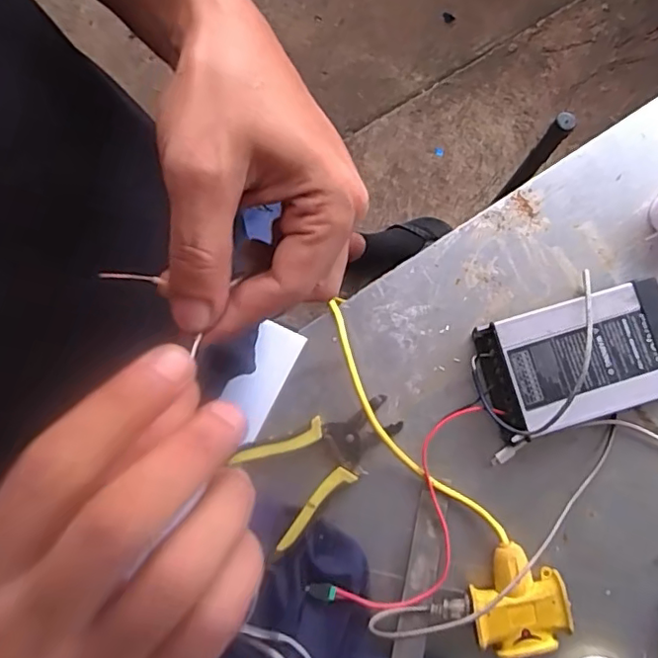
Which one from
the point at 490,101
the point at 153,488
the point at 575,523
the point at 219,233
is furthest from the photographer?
the point at 490,101

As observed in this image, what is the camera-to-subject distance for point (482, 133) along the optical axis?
1.35 meters

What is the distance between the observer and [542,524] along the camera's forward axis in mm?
516

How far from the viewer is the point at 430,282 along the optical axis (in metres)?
0.57

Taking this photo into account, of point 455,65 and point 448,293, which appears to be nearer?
point 448,293

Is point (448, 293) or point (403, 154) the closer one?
point (448, 293)

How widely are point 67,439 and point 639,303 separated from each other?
0.48 meters

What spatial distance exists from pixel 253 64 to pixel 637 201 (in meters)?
0.47

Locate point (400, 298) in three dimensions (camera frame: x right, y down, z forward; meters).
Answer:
(0.075, -0.032, 0.567)

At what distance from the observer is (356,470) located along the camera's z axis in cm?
55.1

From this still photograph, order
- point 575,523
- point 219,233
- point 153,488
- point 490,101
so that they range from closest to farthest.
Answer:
point 153,488, point 219,233, point 575,523, point 490,101

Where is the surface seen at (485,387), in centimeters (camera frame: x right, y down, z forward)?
(15.2, 5.5, 53.0)

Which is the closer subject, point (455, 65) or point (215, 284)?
point (215, 284)

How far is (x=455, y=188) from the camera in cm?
134.6

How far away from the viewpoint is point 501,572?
1.670 ft

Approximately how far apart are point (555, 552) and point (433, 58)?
1269mm

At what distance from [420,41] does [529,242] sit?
1081 mm

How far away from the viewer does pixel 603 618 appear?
51.9 cm

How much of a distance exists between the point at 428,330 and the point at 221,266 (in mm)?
367

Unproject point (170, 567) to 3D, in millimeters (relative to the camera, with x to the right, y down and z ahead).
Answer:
(-41, 65, 176)

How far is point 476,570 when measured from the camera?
544mm

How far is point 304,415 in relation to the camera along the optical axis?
56.4 centimetres

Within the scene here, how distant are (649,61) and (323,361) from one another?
4.381ft
